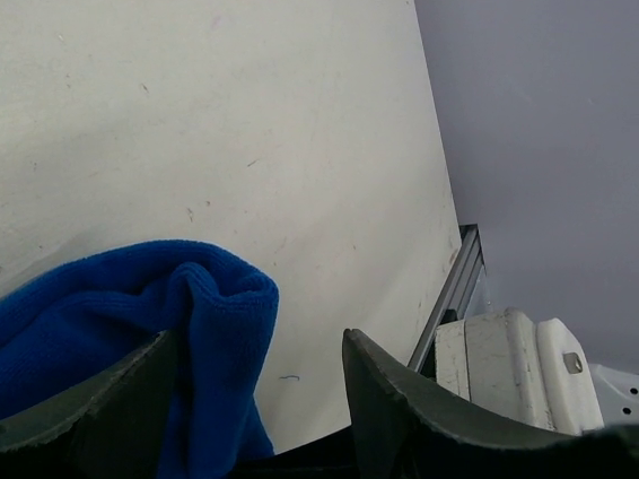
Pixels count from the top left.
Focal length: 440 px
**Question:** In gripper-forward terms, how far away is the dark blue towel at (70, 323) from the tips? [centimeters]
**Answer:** 1.5 centimeters

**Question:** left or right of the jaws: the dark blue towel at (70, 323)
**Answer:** Left

